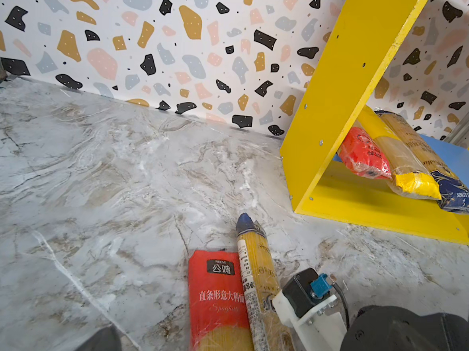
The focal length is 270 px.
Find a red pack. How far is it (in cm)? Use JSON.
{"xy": [360, 154], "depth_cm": 40.4}
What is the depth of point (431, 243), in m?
0.629
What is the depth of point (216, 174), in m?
0.539
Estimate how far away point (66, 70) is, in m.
0.573
